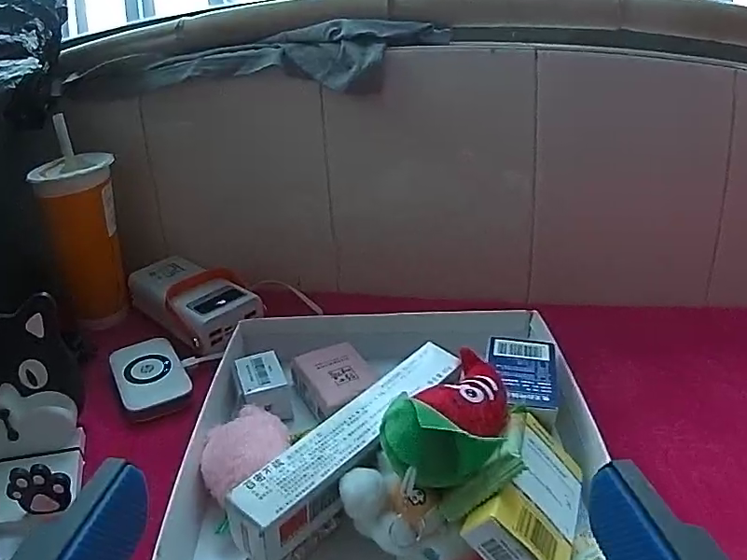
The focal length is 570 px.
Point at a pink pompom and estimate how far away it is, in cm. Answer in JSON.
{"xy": [240, 449], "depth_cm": 33.1}
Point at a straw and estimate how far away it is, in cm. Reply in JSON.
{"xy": [63, 135], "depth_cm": 51.1}
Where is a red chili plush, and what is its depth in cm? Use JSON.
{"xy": [449, 421], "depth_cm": 26.4}
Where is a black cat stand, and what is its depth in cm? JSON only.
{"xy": [6, 393], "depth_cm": 36.1}
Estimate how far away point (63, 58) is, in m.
0.539
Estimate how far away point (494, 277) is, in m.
0.566
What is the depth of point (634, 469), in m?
0.100
